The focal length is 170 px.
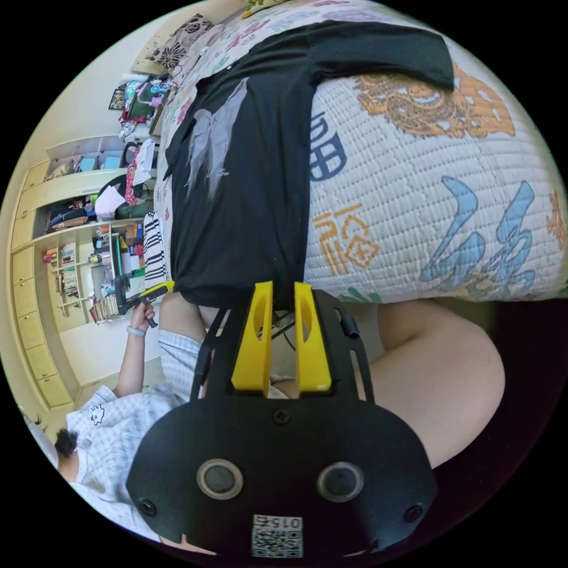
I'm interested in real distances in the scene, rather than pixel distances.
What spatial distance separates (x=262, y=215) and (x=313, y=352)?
0.186 metres

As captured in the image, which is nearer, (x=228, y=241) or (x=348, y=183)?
(x=348, y=183)

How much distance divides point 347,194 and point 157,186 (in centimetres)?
104.6

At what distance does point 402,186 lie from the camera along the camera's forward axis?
103mm

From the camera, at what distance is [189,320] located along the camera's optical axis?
51.3 centimetres

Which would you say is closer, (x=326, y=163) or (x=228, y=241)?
(x=326, y=163)

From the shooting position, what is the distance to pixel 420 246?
0.112 metres

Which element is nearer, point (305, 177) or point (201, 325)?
point (305, 177)

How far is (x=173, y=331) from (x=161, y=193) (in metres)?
0.628

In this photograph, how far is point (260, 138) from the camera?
176mm

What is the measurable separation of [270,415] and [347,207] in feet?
0.545

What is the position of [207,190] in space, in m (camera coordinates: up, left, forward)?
(0.199, 0.156, 0.286)

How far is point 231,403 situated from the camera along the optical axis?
0.154ft

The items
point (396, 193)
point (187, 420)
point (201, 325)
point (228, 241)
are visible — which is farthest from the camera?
point (201, 325)

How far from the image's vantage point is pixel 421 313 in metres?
0.174

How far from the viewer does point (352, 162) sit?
124 mm

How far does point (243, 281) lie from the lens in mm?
267

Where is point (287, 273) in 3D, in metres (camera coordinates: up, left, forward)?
(0.018, -0.005, 0.201)

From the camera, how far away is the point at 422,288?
140 mm

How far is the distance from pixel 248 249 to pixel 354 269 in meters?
0.154

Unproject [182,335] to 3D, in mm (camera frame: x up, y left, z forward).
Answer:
(-157, 332, 476)

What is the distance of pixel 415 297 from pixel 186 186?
1.754 feet

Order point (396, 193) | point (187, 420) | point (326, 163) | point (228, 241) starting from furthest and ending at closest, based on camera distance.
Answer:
point (228, 241) → point (326, 163) → point (396, 193) → point (187, 420)
